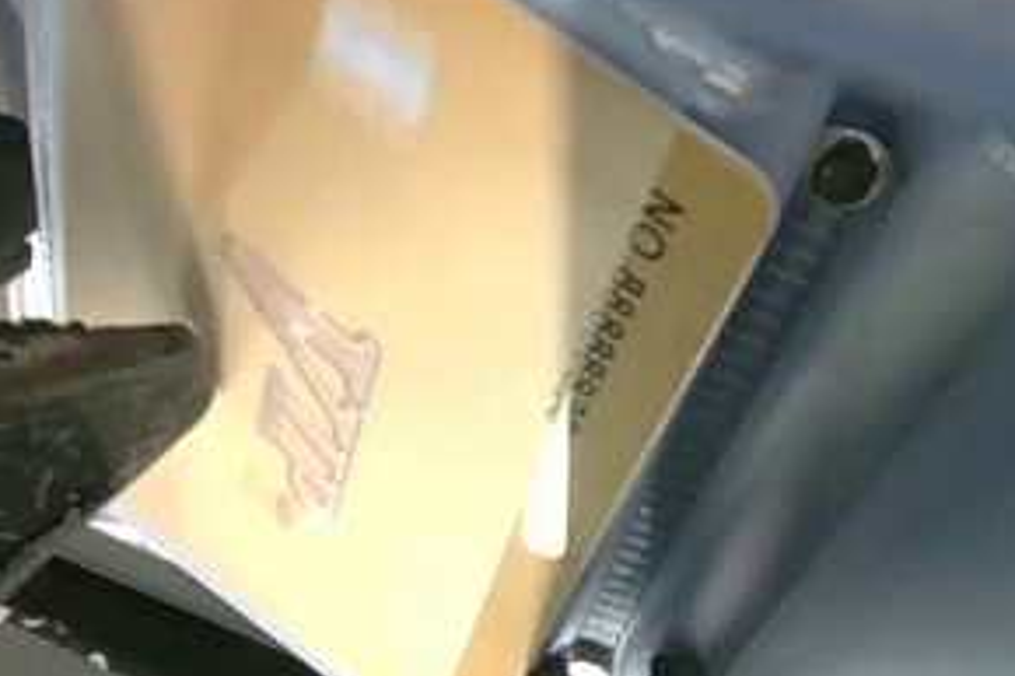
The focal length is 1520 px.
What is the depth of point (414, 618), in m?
0.140
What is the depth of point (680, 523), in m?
0.121
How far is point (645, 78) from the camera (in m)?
0.094
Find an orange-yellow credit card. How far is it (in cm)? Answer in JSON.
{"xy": [379, 183], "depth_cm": 10.9}
